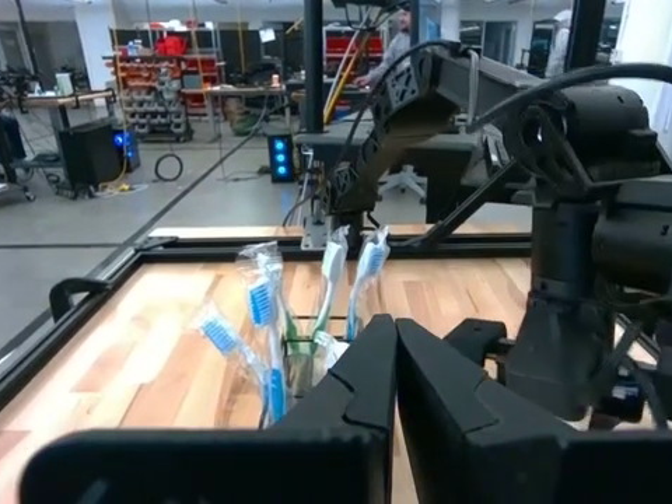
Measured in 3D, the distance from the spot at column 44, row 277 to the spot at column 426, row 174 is 194.8 cm.
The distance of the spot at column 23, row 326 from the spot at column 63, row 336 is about 151.2 cm.
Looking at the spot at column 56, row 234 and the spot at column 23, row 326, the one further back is the spot at column 56, row 234.
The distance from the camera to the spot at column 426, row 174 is 101.2 cm.
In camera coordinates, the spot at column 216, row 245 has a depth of 81.1 cm.
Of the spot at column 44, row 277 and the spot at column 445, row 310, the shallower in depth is the spot at column 445, row 310.
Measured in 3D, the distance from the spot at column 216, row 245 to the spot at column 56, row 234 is 224.7 cm.
